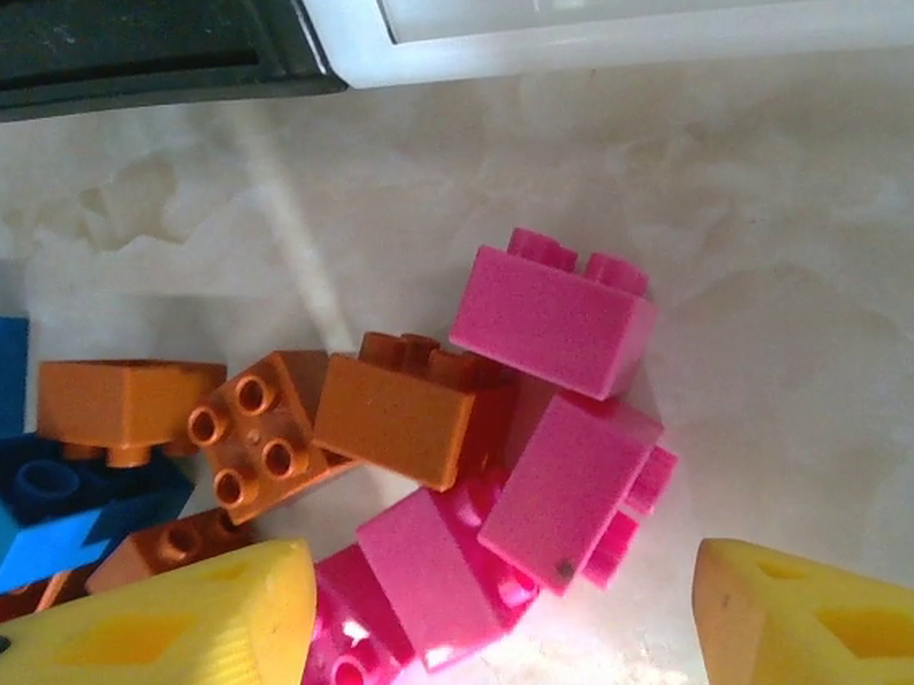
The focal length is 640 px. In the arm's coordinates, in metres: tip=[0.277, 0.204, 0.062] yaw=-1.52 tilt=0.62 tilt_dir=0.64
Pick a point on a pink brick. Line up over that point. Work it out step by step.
Pink brick: at (456, 598)
Spot straight below the gripper: (546, 536)
Gap right in the picture ~ -0.018 m
Gap up in the picture ~ -0.013 m
Picture right, in the arm's axes = (cos(yaw), sin(yaw)) = (cos(-1.52), sin(-1.52)) = (0.051, -0.999)
Picture up, in the arm's axes = (-sin(yaw), cos(yaw)) = (0.999, 0.051)
Move = gap right * picture right + gap up * picture up = -0.018 * (0.051, -0.999) + (-0.013) * (0.999, 0.051) = (-0.014, 0.017) m
Goal = tip + move = (0.277, 0.204) + (-0.014, 0.017) = (0.263, 0.221) m
Length of the move = sqrt((-0.014)**2 + 0.017**2) = 0.022 m
Already lined up (within 0.02 m)? 0.022 >= 0.02, so no
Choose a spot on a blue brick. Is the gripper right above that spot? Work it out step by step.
Blue brick: at (57, 514)
Spot straight below the gripper: (546, 536)
Gap right in the picture ~ -0.115 m
Gap up in the picture ~ -0.004 m
Picture right, in the arm's axes = (cos(yaw), sin(yaw)) = (cos(-1.52), sin(-1.52)) = (0.051, -0.999)
Picture up, in the arm's axes = (-sin(yaw), cos(yaw)) = (0.999, 0.051)
Move = gap right * picture right + gap up * picture up = -0.115 * (0.051, -0.999) + (-0.004) * (0.999, 0.051) = (-0.010, 0.115) m
Goal = tip + move = (0.277, 0.204) + (-0.010, 0.115) = (0.267, 0.319) m
Length of the move = sqrt((-0.010)**2 + 0.115**2) = 0.115 m
Lined up (within 0.02 m)? 0.115 >= 0.02, so no
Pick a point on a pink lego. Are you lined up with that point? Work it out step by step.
Pink lego: at (570, 328)
Spot straight below the gripper: (546, 536)
Gap right in the picture ~ 0.005 m
Gap up in the picture ~ 0.037 m
Picture right, in the arm's axes = (cos(yaw), sin(yaw)) = (cos(-1.52), sin(-1.52)) = (0.051, -0.999)
Picture up, in the arm's axes = (-sin(yaw), cos(yaw)) = (0.999, 0.051)
Move = gap right * picture right + gap up * picture up = 0.005 * (0.051, -0.999) + 0.037 * (0.999, 0.051) = (0.037, -0.003) m
Goal = tip + move = (0.277, 0.204) + (0.037, -0.003) = (0.314, 0.201) m
Length of the move = sqrt(0.037**2 + (-0.003)**2) = 0.037 m
Lined up (within 0.02 m)? 0.037 >= 0.02, so no
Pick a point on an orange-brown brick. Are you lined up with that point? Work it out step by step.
Orange-brown brick: at (409, 406)
Spot straight below the gripper: (546, 536)
Gap right in the picture ~ -0.027 m
Gap up in the picture ~ 0.022 m
Picture right, in the arm's axes = (cos(yaw), sin(yaw)) = (cos(-1.52), sin(-1.52)) = (0.051, -0.999)
Picture up, in the arm's axes = (-sin(yaw), cos(yaw)) = (0.999, 0.051)
Move = gap right * picture right + gap up * picture up = -0.027 * (0.051, -0.999) + 0.022 * (0.999, 0.051) = (0.021, 0.028) m
Goal = tip + move = (0.277, 0.204) + (0.021, 0.028) = (0.298, 0.232) m
Length of the move = sqrt(0.021**2 + 0.028**2) = 0.035 m
Lined up (within 0.02 m)? 0.035 >= 0.02, so no
